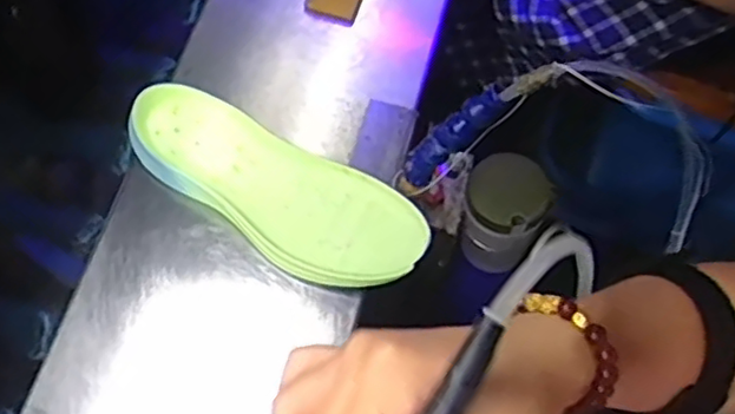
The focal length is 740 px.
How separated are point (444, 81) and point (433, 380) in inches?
39.99

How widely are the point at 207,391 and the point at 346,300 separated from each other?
0.136 m

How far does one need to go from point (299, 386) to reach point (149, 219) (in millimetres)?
407

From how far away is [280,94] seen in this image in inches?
27.53

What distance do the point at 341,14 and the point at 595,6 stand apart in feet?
1.129

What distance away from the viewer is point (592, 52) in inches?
37.14

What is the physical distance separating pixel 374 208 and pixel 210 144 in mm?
159

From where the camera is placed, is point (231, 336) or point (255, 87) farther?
point (255, 87)

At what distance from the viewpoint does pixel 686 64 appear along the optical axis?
945mm

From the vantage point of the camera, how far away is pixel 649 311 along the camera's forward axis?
1.112 ft

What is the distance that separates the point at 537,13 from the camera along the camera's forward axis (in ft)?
3.150

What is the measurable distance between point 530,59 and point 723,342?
0.755 metres

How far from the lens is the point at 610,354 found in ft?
0.977

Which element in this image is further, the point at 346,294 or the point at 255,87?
the point at 255,87

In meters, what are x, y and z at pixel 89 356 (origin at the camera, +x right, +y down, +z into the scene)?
(-0.231, 0.125, 0.598)

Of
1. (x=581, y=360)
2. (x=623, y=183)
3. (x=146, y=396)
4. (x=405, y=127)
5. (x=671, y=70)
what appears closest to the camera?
(x=581, y=360)

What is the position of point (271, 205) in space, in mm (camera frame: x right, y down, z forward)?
(-83, -1, 635)

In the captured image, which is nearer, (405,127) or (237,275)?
(237,275)

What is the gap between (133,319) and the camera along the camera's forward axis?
0.615m

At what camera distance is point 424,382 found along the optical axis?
24.9 cm

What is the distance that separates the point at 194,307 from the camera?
0.620m

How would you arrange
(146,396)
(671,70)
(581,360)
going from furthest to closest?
1. (671,70)
2. (146,396)
3. (581,360)

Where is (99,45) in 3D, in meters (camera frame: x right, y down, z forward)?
(-0.286, -0.172, 0.755)
